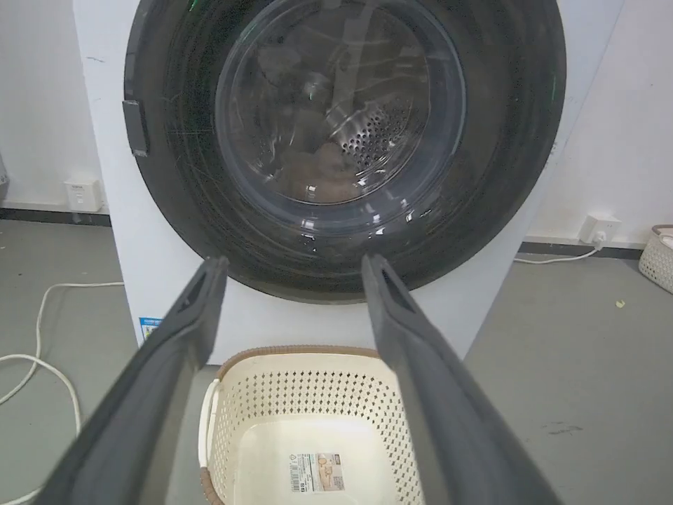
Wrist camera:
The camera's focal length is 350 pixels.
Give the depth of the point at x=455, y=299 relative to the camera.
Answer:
about 59.3 centimetres
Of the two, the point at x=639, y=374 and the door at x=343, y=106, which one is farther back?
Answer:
the point at x=639, y=374
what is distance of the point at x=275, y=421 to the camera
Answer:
about 58.5 centimetres
